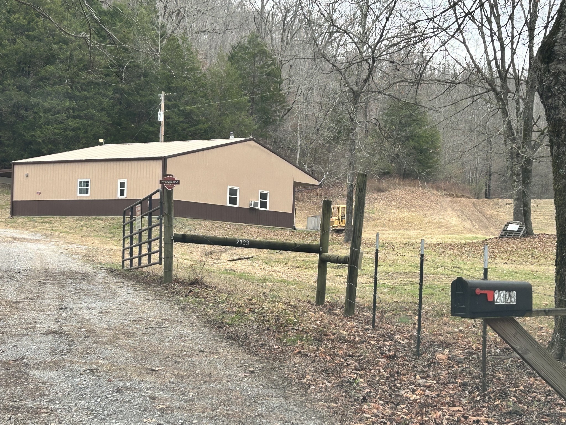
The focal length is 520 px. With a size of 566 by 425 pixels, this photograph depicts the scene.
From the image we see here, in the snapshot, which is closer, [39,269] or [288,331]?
[288,331]

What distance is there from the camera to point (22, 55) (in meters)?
37.1

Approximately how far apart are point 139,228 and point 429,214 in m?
34.6

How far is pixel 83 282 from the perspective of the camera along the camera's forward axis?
31.1 feet

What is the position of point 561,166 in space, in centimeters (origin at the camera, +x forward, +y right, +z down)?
(529, 281, -47)

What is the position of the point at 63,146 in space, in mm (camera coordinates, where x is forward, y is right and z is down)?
(40094, -16822, -5029)

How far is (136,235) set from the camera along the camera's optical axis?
20.2 metres

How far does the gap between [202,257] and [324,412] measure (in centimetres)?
1310

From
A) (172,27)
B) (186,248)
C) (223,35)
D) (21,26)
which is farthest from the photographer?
(223,35)

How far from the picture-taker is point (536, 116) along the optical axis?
40.3m

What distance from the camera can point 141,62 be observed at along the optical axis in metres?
8.23

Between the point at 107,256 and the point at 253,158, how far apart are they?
629 inches

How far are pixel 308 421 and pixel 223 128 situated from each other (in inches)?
1628

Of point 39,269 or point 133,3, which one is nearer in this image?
point 39,269

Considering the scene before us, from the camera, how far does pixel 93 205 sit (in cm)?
2656

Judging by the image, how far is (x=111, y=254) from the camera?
1477 cm

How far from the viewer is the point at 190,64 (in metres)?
42.4

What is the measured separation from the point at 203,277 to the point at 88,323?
12.6ft

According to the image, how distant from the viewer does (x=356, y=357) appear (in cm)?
566

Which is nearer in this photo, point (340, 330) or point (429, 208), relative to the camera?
point (340, 330)

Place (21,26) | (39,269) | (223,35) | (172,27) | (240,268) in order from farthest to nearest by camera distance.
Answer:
(223,35)
(172,27)
(21,26)
(240,268)
(39,269)

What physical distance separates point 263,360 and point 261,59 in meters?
45.5

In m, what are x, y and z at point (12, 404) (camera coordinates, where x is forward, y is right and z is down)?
(3.98, -2.06, 1.46)
